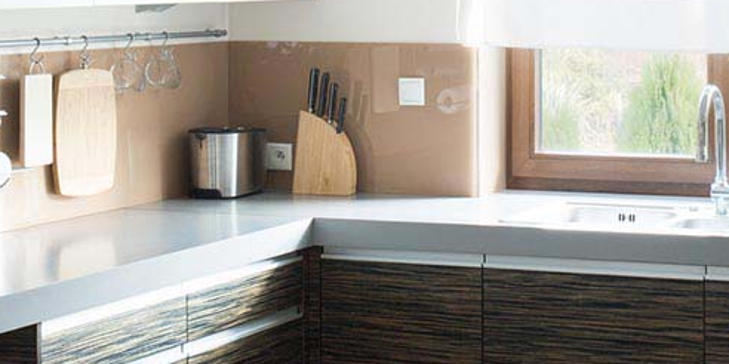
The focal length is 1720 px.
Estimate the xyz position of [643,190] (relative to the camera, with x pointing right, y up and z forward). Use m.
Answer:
(0.82, -0.02, 5.02)

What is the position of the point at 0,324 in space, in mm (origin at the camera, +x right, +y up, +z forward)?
(-708, -279, 3445)

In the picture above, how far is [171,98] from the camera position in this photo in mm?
5055

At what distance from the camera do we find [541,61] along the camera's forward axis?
516 centimetres

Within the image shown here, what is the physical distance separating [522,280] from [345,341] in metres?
0.52

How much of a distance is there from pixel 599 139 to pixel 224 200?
3.66ft

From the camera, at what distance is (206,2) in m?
4.67

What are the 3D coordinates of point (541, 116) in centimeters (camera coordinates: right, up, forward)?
(53, 20, 519)

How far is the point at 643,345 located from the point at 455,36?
125 centimetres

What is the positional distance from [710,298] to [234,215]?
131 cm

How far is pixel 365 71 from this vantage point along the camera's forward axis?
5.17 m

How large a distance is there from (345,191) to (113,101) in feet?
2.55

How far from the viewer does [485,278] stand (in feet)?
14.3

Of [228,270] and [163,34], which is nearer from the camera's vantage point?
[228,270]

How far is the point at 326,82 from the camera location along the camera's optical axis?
5183 mm

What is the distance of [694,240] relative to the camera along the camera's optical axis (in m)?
4.11

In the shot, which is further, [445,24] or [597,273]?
[445,24]

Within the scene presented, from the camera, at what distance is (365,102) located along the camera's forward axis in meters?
5.18

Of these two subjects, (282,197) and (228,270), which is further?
(282,197)

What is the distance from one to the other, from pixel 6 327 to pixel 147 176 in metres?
1.53

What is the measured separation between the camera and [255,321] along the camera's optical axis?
4.36 meters
